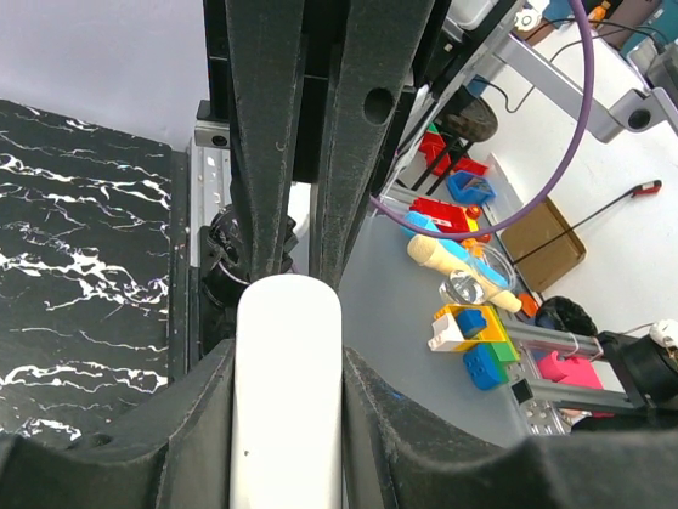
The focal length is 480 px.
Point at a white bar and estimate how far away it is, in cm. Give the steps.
Position in the image: (287, 474)
Endpoints: (232, 428), (340, 429)
Size in pixels = sqrt((340 - 232)^2 + (429 - 428)^2) = 108 px
Physical size ≈ 2.7 cm
Distance = focal length * physical size / size in pixels = 480 * 2.7 / 108 = 12.0 cm
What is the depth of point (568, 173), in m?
2.35
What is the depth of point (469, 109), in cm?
158.1
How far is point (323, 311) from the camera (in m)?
0.12
